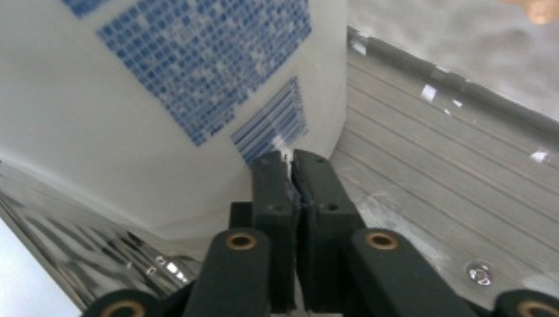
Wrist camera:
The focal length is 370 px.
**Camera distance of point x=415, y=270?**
approximately 0.065 metres

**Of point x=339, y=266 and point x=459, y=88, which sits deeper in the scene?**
point x=459, y=88

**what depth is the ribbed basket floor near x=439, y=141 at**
approximately 0.162 metres

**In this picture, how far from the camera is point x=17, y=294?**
approximately 0.159 metres

